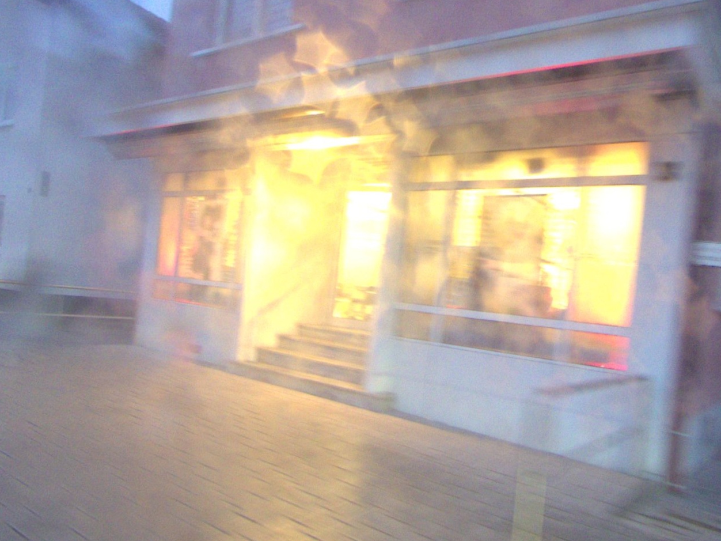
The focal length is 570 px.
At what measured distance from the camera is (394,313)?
6.54m

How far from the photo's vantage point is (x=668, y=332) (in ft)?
15.2

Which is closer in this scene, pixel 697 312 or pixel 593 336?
pixel 697 312

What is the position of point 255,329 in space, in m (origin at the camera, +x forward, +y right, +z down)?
(8.09, -1.43, 0.80)

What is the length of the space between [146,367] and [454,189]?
193 inches

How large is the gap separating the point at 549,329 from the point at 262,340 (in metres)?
4.34

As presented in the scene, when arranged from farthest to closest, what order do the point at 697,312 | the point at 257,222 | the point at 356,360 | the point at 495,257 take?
the point at 257,222 > the point at 356,360 > the point at 495,257 > the point at 697,312

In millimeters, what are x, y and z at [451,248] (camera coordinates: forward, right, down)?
(6238, 1008, -231)

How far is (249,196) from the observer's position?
8.47 metres

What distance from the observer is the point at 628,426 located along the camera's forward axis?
4.72m

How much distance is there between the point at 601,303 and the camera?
5.05 metres

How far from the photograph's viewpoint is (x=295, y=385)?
720cm

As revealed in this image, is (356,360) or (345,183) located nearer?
(356,360)

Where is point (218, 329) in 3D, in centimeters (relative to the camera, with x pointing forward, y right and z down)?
(880, -208, 86)

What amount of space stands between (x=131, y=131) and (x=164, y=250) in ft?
7.16

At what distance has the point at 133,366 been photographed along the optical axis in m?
8.24

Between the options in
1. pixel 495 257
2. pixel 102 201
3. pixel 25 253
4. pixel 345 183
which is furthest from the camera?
pixel 102 201

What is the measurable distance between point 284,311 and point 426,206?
2916 mm

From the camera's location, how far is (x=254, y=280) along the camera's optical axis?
26.8 feet

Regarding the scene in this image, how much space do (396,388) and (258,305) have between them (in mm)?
2577

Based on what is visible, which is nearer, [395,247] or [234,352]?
[395,247]

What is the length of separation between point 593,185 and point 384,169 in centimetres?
327

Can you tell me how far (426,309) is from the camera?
6351mm
